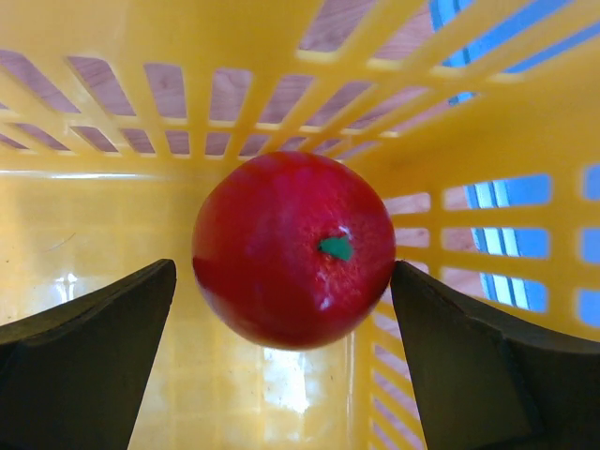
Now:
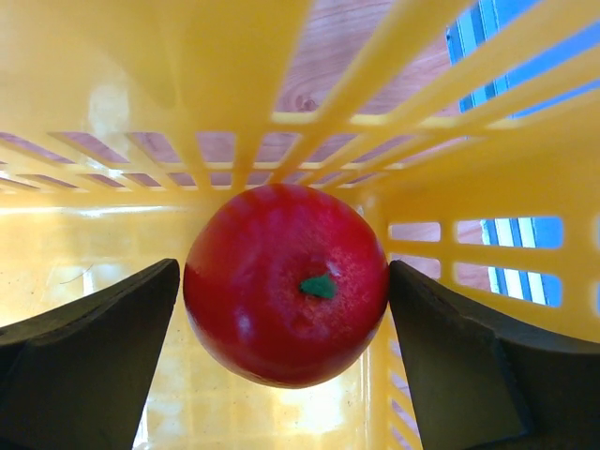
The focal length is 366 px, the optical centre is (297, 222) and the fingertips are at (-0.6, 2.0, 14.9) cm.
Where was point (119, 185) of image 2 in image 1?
[112, 148]
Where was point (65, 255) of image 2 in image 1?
[44, 223]
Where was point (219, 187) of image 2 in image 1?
[211, 156]
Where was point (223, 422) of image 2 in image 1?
[206, 397]
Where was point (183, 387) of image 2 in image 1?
[166, 362]
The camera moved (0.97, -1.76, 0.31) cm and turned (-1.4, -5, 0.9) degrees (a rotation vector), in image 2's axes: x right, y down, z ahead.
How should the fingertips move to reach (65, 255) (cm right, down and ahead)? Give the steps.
Same point in image 1: (44, 223)
Lens distortion: small
With the camera's turn undone = (44, 223) rotated by (1.4, 5, -0.9) degrees = (89, 218)
Disparity in y = 218 - 255 = -37 px
Pixels from centre = 218 - 222 = -4 px
Depth = (focal length * move down - pixels from centre * move ahead) / disparity = (366 * (-1.76) - (-4) * 0.31) / (-37) = (-644.16 - (-1.24)) / (-37) = -642.92 / (-37) = 17.4 cm
Right of the camera ≈ -11.2 cm
Down from the camera ≈ 1.6 cm
Offset = (right, down, depth) - fingertips = (-11.2, 1.6, 17.4) - (-0.6, 2.0, 14.9) = (-10.6, -0.4, 2.5) cm
Between the fingers? no
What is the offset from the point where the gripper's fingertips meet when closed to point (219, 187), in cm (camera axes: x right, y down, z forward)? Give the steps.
Same point in image 1: (211, 156)
Lens distortion: small
With the camera's turn undone = (211, 156) rotated by (1.4, 5, -0.9) degrees = (243, 149)
Disparity in y = 149 - 187 = -38 px
Pixels from centre = 149 - 222 = -73 px
Depth = (focal length * move down - pixels from centre * move ahead) / disparity = (366 * (-1.76) - (-73) * 0.31) / (-38) = (-644.16 - (-22.63)) / (-38) = -621.53 / (-38) = 16.4 cm
Right of the camera = (x - centre x) * depth / focal length = (219 - 297) * 16.4 / 366 = -3.5 cm
Down from the camera = (y - centre y) * depth / focal length = (187 - 222) * 16.4 / 366 = -1.6 cm
Offset = (right, down, depth) - fingertips = (-3.5, -1.6, 16.4) - (-0.6, 2.0, 14.9) = (-2.9, -3.6, 1.5) cm
Between the fingers? no
